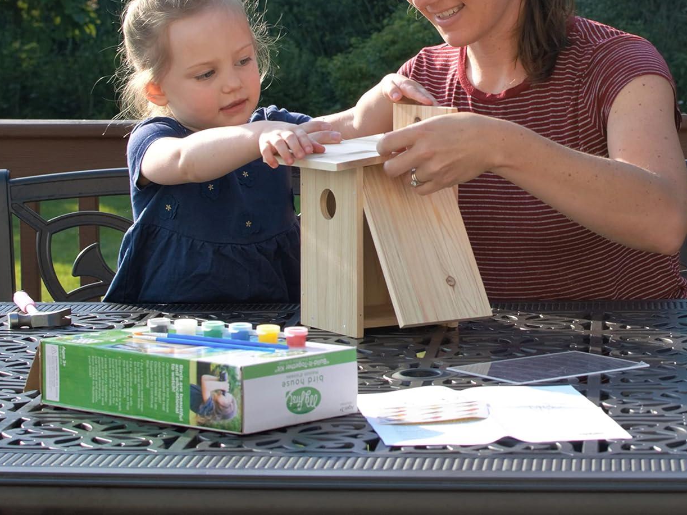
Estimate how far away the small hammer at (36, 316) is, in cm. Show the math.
Edges: (8, 315), (71, 314)
Real size across the view: about 7.8 cm
Size in the image = sqrt((71 - 8)^2 + (315 - 314)^2) = 63 px
Focal length: about 1950 px
Depth = focal length * real size / size in the image = 1950 * 7.8 / 63 = 241.4 cm
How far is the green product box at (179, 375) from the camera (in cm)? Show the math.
Edges: (39, 369), (357, 392)
Real size across the view: about 32.5 cm
Size in the image = sqrt((357 - 39)^2 + (392 - 369)^2) = 319 px
Depth = focal length * real size / size in the image = 1950 * 32.5 / 319 = 198.7 cm
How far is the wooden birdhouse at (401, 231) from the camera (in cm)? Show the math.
Edges: (362, 137), (362, 337)
Real size across the view: about 24.4 cm
Size in the image = 337 - 137 = 200 px
Depth = focal length * real size / size in the image = 1950 * 24.4 / 200 = 237.9 cm
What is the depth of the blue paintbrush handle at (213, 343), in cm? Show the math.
Edges: (156, 337), (288, 348)
Real size across the view: about 13.9 cm
Size in the image = sqrt((288 - 156)^2 + (348 - 337)^2) = 132 px
Depth = focal length * real size / size in the image = 1950 * 13.9 / 132 = 205.3 cm
